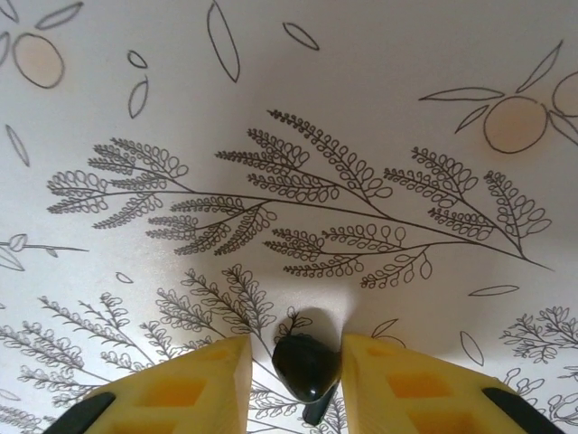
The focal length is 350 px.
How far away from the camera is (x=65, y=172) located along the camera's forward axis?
7.4 cm

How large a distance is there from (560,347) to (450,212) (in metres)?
0.051

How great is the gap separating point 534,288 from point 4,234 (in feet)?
0.409

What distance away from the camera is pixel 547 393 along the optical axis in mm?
96

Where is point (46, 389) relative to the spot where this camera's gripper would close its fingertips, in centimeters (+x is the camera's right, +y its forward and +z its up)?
(-7.5, 1.2, -1.6)

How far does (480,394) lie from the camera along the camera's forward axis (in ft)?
0.200

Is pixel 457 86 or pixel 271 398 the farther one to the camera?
pixel 271 398

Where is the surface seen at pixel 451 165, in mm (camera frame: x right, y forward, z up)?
(32, 70, 10)

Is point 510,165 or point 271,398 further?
point 271,398

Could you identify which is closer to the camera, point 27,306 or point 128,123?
point 128,123

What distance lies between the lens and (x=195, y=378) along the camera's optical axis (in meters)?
0.071

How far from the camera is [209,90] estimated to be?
0.066 m

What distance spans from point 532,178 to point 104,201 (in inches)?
3.54

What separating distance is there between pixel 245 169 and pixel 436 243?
45 mm

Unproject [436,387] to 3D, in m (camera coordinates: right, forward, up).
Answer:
(0.028, 0.069, -0.033)

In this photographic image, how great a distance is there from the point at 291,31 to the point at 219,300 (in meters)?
0.062

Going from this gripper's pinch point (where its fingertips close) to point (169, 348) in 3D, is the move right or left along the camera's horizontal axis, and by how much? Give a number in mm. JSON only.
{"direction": "left", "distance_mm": 34}

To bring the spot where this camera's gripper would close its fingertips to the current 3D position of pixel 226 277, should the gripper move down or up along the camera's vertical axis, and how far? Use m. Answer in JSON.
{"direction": "up", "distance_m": 0.021}

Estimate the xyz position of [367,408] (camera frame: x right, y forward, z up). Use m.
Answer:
(0.014, 0.065, -0.036)

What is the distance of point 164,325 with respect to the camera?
0.092 m

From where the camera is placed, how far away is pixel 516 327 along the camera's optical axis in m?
0.087

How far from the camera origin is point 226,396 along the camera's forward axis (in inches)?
2.51

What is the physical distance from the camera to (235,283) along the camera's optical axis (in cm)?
8.5

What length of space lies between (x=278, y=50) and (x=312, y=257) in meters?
0.043

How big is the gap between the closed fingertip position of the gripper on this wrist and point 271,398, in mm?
21
